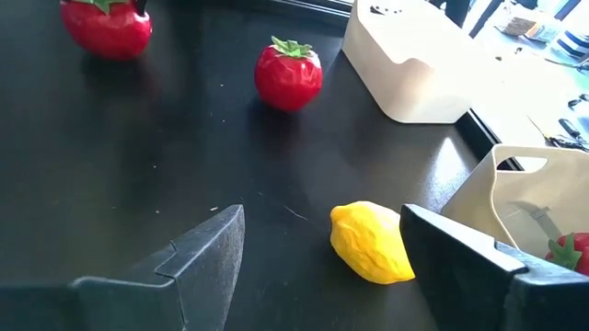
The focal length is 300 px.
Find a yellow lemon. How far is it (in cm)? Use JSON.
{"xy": [366, 242], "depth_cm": 19.3}
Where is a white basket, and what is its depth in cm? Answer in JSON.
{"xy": [522, 206], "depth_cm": 31.0}
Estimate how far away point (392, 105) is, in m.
0.351
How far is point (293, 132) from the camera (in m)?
0.300
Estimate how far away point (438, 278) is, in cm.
8.2
